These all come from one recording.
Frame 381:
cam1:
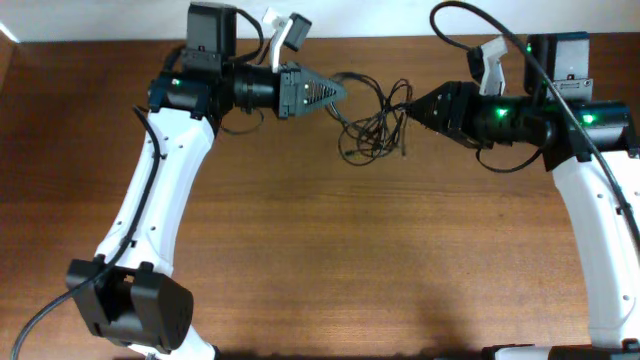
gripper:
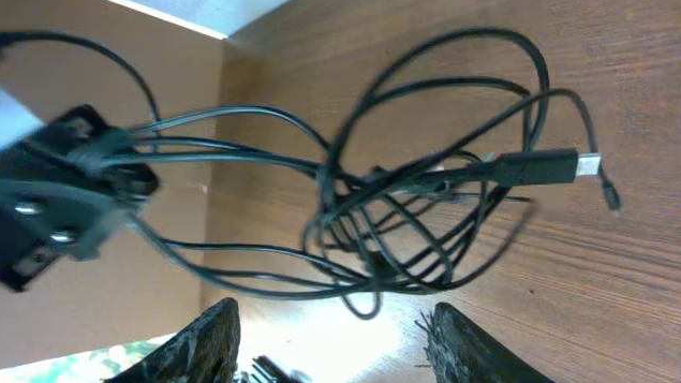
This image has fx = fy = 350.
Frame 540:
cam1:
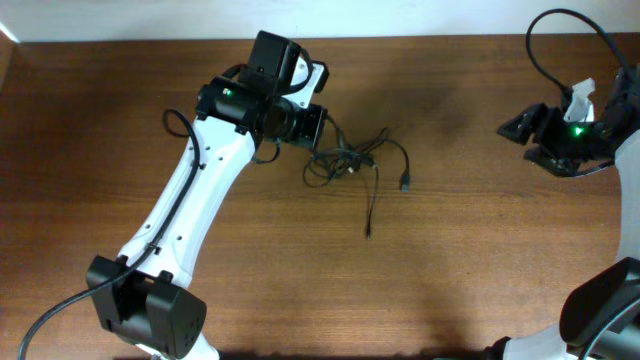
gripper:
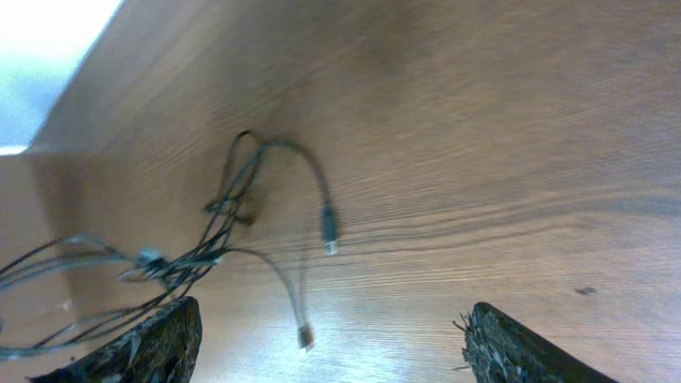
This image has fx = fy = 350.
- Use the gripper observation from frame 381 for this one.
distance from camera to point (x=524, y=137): 34.7 cm
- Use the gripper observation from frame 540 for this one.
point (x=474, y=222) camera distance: 26.0 cm
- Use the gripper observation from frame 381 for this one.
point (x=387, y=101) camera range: 49.8 cm
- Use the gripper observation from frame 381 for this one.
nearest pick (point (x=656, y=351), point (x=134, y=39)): Point (x=656, y=351)
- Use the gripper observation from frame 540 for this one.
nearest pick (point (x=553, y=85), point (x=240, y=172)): Point (x=553, y=85)
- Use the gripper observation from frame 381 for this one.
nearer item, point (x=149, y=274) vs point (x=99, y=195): Point (x=99, y=195)
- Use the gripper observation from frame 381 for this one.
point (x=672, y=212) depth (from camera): 27.5 cm
